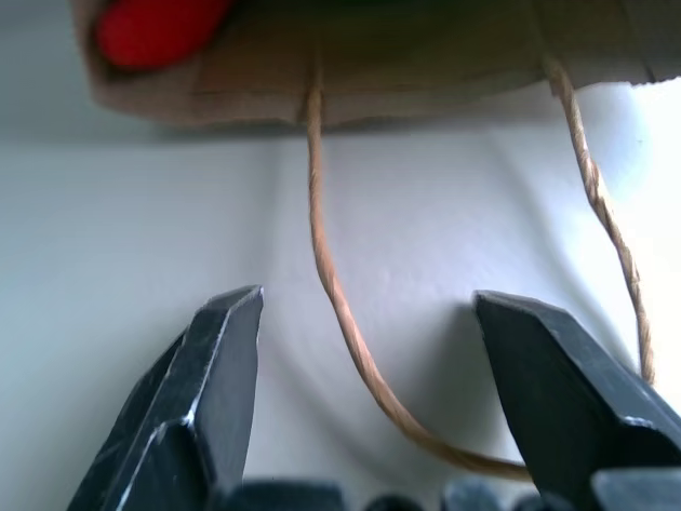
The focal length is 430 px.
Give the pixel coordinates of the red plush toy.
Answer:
(158, 25)

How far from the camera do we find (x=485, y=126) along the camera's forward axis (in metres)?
0.13

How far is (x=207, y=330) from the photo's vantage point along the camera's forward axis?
73mm

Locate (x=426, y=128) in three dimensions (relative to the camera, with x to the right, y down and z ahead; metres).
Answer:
(0.027, -0.040, 0.132)

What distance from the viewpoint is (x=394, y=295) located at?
11.2cm

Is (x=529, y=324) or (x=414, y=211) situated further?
(x=414, y=211)

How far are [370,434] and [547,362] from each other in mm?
43

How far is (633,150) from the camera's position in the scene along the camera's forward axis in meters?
0.13

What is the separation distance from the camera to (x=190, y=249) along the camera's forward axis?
4.70 inches

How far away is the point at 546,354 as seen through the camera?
0.236 feet

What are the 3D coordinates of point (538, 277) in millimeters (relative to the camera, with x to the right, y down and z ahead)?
(53, 6, 113)

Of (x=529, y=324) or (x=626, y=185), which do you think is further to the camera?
(x=626, y=185)

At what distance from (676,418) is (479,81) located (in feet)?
0.33

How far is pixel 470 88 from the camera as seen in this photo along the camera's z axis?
0.413 ft

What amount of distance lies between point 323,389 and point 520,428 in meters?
0.04

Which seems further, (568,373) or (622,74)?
(622,74)

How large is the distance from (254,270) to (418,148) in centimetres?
6.2

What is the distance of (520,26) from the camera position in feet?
0.41
